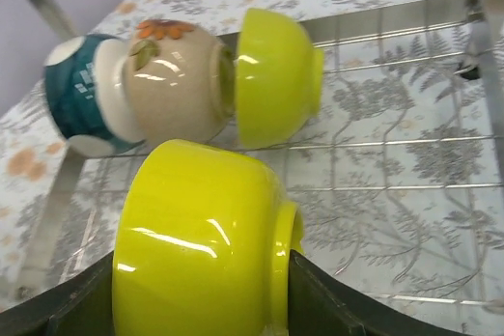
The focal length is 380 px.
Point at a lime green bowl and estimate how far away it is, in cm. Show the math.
Location: (278, 89)
Edge pixels: (273, 144), (283, 15)
Apparent size = sqrt((283 - 273)**2 + (144 - 15)**2) = 129 px
Real size ~ 9.4 cm
Depth = focal length * real size / apparent size = 380 * 9.4 / 129 = 27.7 cm
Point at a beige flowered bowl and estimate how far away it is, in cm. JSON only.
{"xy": [180, 68], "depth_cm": 28.5}
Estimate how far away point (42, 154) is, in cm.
51.0
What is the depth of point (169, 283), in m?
0.120
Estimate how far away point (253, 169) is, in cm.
14.7
